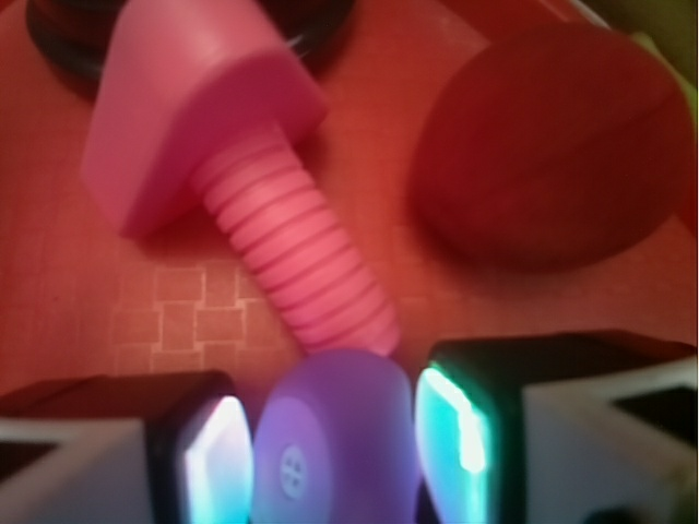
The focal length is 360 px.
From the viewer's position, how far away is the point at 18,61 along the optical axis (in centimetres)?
8.3

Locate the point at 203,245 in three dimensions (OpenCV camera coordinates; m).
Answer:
(-0.027, -0.005, 0.077)

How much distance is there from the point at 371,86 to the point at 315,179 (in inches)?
1.28

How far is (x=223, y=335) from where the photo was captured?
0.072 m

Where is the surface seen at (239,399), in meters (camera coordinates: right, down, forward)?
(-0.018, 0.026, 0.069)

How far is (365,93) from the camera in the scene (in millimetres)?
93

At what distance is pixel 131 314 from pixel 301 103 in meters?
0.053

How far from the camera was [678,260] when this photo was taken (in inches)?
3.78

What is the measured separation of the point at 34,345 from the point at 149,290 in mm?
25

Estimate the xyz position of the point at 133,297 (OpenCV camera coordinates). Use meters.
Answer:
(-0.040, 0.006, 0.072)

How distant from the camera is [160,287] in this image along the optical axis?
0.073 m

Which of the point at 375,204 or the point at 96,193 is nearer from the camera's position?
the point at 96,193

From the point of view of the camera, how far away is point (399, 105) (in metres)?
0.094

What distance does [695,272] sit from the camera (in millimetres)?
96

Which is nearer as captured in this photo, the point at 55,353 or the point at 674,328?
the point at 55,353

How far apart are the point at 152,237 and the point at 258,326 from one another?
3.0 cm

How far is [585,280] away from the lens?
0.291ft

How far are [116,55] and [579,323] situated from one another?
4.18 inches

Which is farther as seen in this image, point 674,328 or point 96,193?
point 674,328

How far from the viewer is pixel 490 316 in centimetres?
8.2

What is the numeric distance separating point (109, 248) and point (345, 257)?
5.1 cm
